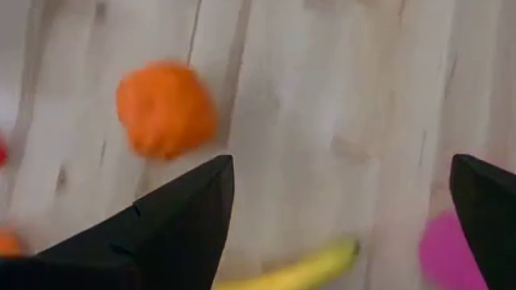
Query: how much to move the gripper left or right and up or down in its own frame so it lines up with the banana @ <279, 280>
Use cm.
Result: 3.3 centimeters to the left and 17.5 centimeters down
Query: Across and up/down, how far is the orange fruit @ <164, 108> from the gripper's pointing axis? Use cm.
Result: 11.0 centimeters to the left and 4.5 centimeters down
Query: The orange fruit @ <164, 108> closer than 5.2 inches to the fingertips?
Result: nope
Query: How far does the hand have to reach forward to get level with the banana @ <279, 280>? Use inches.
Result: around 5.5 inches
